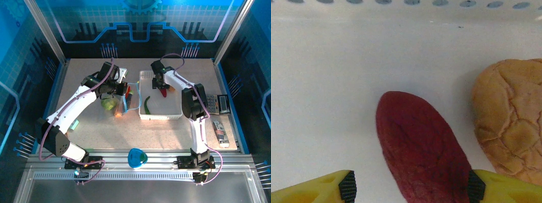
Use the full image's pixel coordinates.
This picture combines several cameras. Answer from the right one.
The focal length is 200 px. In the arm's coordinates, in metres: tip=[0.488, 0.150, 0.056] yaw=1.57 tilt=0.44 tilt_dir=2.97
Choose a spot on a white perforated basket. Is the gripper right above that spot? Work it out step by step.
White perforated basket: at (321, 84)
Spot straight below the gripper: (411, 177)
Gap right in the picture: about -0.052 m
Gap up in the picture: about 0.048 m
Picture right, in the arm's axes = (cos(yaw), sin(yaw)) = (cos(1.57), sin(1.57)) = (0.001, 1.000)
Picture up, in the arm's axes = (-sin(yaw), cos(yaw)) = (-1.000, 0.001)
Move = gap right * picture right + gap up * picture up = -0.052 * (0.001, 1.000) + 0.048 * (-1.000, 0.001) = (-0.048, -0.052) m
Goal = tip + move = (0.488, 0.150) + (-0.048, -0.052) = (0.440, 0.098) m
Distance to move = sqrt((-0.048)^2 + (-0.052)^2) = 0.071 m
Lined up (within 0.02 m)? 0.071 >= 0.02, so no
